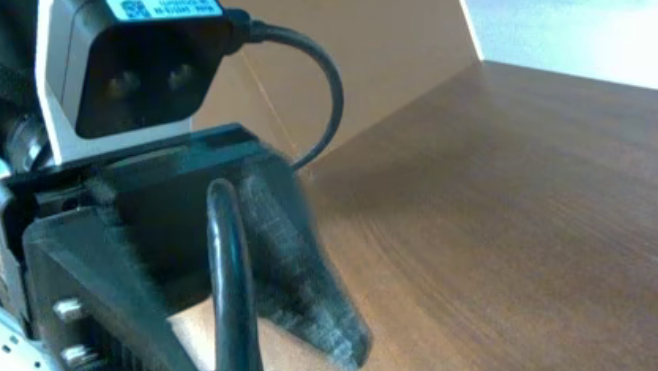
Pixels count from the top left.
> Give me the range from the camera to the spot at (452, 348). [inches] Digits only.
20.3
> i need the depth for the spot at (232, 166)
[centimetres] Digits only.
18.2
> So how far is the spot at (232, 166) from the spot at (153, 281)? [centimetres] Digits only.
5.1
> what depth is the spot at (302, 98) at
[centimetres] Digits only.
99.6
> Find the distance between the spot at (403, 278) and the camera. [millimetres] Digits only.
635
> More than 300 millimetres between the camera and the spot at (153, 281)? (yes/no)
no
